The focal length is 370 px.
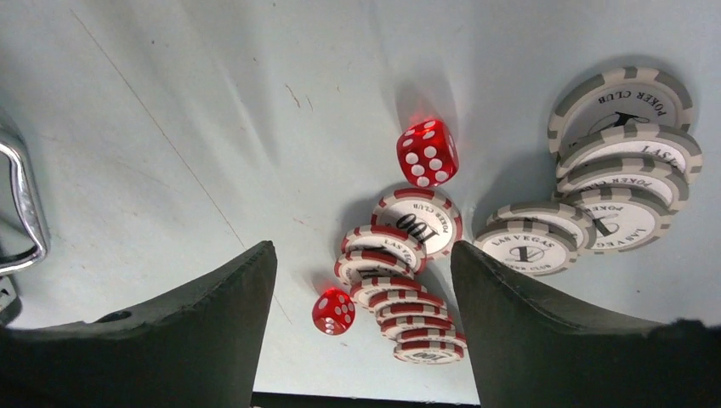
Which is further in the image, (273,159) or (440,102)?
(273,159)

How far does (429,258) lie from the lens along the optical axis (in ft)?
0.559

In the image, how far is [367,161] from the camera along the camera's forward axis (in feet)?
0.485

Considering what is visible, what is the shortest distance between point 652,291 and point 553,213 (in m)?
0.074

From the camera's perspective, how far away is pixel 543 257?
147 millimetres

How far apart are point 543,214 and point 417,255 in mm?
56

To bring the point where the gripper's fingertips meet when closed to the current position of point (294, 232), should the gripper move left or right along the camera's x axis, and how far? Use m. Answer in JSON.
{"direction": "left", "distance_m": 0.033}

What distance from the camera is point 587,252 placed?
14.7 cm

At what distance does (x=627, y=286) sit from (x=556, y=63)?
10.9 cm

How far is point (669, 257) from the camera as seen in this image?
146 millimetres

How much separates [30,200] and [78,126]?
70mm

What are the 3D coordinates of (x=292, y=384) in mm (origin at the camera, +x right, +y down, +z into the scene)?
(-56, 143, 289)

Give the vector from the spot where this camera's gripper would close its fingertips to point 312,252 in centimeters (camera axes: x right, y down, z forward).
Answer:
(-2.5, 0.7, 3.8)

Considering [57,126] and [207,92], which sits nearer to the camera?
[207,92]

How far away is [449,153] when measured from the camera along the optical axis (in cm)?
12.1

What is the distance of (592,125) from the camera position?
0.385ft

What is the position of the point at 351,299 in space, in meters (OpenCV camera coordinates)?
(-0.007, 0.053, 0.204)

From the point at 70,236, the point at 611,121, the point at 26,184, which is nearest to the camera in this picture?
the point at 611,121

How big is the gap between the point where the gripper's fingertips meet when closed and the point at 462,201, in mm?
45

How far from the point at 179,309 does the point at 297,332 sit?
0.556 ft

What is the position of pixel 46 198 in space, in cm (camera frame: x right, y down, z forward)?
(-18.1, -0.3, 20.7)

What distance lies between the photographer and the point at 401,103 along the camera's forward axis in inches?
5.12

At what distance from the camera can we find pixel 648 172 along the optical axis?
111 mm

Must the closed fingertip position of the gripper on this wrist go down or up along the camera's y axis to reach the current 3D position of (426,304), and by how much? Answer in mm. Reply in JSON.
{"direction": "down", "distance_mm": 31}

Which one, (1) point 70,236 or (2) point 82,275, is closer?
(1) point 70,236

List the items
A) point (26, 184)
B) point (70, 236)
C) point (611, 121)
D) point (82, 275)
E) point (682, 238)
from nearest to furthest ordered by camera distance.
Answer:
point (611, 121) < point (682, 238) < point (26, 184) < point (70, 236) < point (82, 275)

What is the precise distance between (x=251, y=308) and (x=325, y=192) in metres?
0.062
